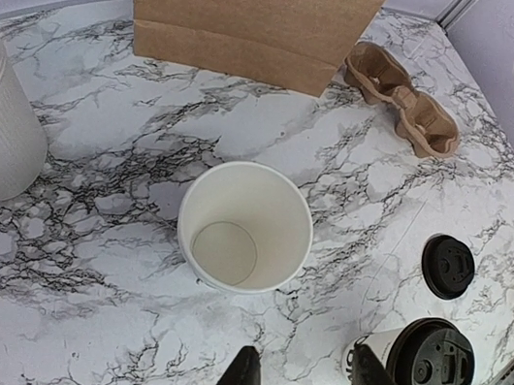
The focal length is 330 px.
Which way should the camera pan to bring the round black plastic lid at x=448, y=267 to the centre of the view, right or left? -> right
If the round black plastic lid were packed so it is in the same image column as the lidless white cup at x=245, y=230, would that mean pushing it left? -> yes
